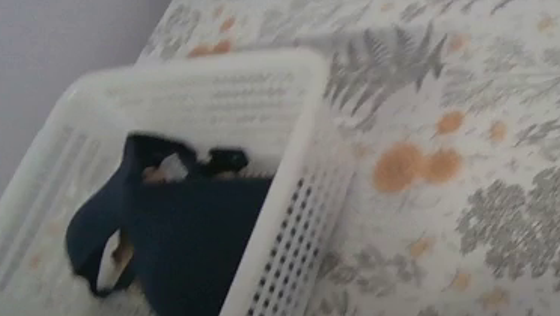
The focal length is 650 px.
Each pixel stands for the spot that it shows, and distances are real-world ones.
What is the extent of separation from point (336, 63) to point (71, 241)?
27.9 cm

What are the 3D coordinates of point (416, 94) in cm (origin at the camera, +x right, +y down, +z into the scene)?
(11.5, -5.4, 53.7)

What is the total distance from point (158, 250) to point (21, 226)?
201 mm

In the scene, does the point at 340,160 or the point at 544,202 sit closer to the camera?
the point at 544,202

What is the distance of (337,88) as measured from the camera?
0.608 metres

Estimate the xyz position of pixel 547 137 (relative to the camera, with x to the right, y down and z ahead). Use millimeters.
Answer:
(187, -15, 431)

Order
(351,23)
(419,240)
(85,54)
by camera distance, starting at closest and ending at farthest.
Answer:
(419,240)
(351,23)
(85,54)

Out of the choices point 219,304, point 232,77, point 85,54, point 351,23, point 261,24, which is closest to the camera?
point 219,304

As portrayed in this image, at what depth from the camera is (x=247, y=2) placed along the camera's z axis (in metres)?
0.791

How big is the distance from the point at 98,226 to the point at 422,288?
10.98 inches

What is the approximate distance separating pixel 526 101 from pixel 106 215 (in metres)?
0.350

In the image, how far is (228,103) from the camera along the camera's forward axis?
577 millimetres

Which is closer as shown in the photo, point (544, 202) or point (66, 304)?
point (544, 202)

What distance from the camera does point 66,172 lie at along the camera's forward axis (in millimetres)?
680

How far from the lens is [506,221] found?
0.419 metres

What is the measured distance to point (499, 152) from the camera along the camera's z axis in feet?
1.483

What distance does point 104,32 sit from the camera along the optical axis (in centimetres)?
91.6

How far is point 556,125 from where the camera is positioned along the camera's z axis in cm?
43.1

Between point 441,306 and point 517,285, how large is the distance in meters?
0.055

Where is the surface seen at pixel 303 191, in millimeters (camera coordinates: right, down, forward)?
(18, 24, 464)

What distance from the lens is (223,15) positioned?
0.810m

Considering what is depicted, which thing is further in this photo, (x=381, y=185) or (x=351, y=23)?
(x=351, y=23)
